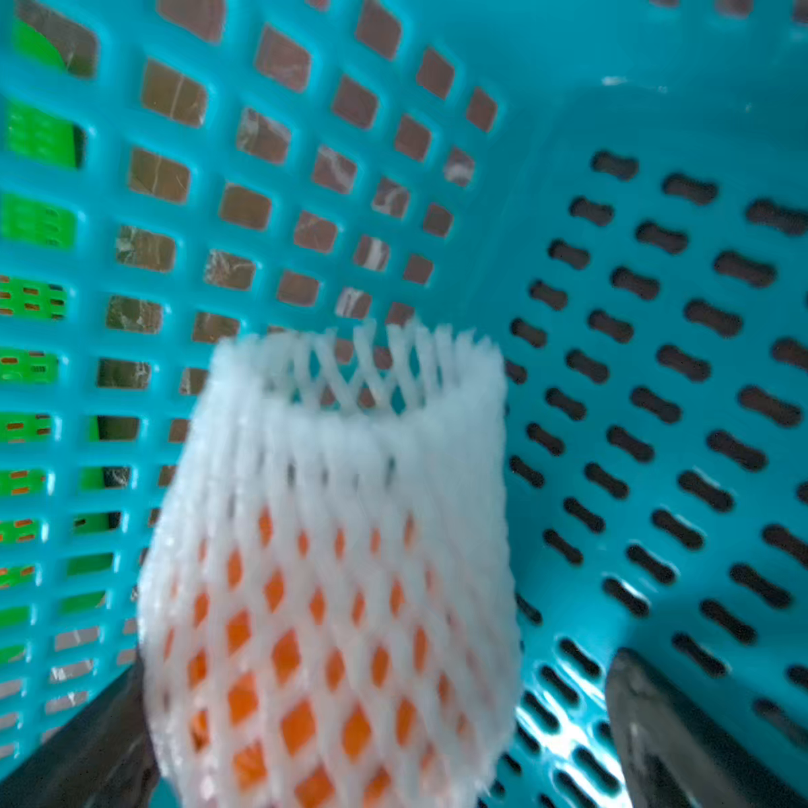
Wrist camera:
lateral correction for the teal basket at (769, 315): right 6.6 centimeters
gripper-frame in-plane end effector move to the netted orange at (301, 630): left 1.3 centimeters / up 3.0 centimeters
Wrist camera up/down from the gripper axis toward the teal basket at (769, 315): up
the teal basket at (769, 315) approach depth from the jaw tips: 1.6 centimeters
